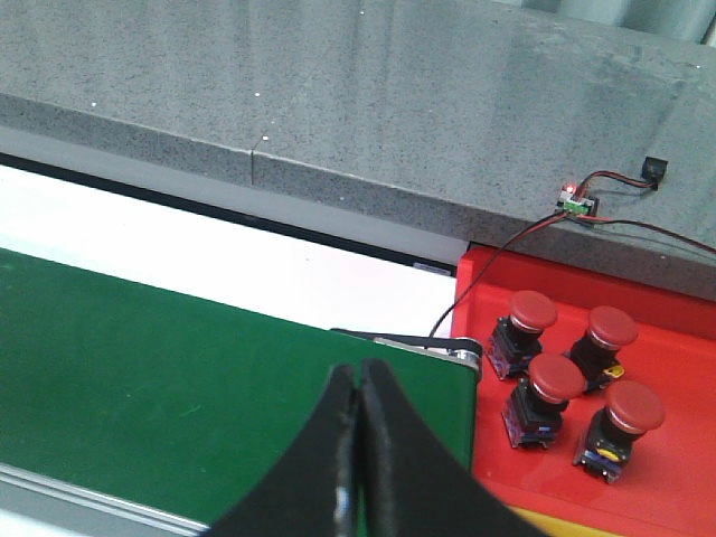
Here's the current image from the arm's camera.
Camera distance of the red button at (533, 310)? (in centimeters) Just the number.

42.8

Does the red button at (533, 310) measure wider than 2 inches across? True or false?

False.

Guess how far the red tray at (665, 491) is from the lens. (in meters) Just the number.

0.409

